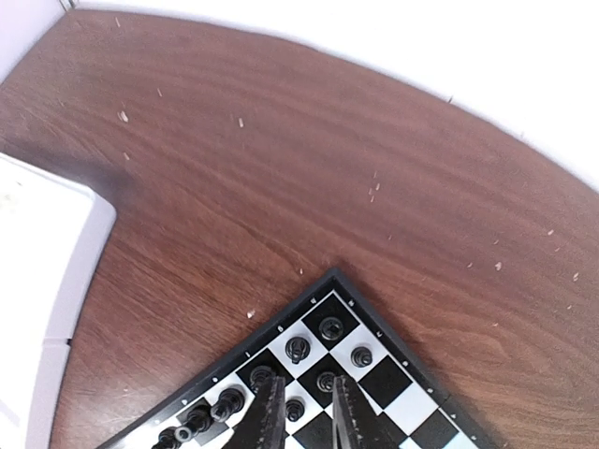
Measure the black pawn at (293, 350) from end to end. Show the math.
Physical span ~ 1.7 cm
Endpoints: (285, 350), (309, 350)
Span in pixels = 309 - 285 = 24 px
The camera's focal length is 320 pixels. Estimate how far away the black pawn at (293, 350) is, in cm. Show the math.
Depth = focal length * physical span / span in pixels = 320 * 1.7 / 24 = 22.7 cm
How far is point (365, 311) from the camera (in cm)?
22.7
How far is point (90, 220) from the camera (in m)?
0.226
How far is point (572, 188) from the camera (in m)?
0.284
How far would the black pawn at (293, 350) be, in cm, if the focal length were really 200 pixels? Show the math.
Depth = focal length * physical span / span in pixels = 200 * 1.7 / 24 = 14.2 cm
